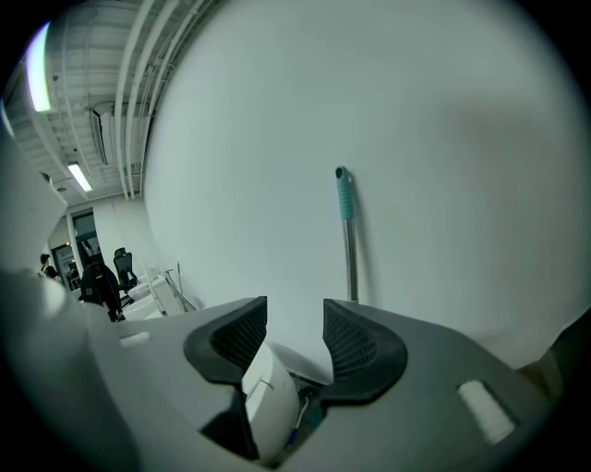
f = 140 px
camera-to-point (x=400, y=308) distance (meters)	0.23
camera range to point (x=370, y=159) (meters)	0.20
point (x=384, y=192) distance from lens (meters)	0.20
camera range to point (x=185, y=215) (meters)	0.71
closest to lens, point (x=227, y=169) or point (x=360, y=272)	point (x=360, y=272)
